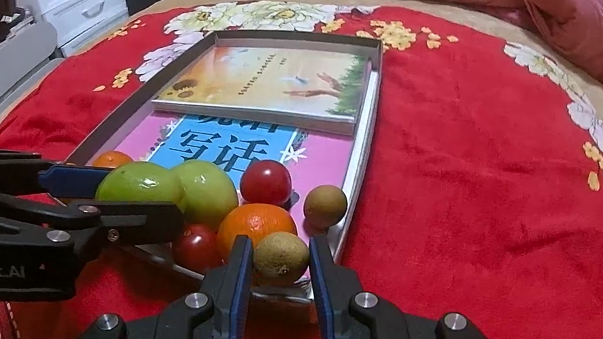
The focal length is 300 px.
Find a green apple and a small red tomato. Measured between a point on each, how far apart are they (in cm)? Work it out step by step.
Green apple: pixel (134, 180), depth ~ 13.8 cm
Small red tomato: pixel (265, 183), depth ~ 17.5 cm
Difference across the image ~ 6.6 cm
Depth difference = 17.5 - 13.8 = 3.7 cm
Straight-line distance = sqrt(difference across the image**2 + depth difference**2) = sqrt(6.6**2 + 3.7**2) = 7.6 cm
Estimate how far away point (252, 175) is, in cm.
17.9
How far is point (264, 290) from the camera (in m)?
0.122
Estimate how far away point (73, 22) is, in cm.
102.3
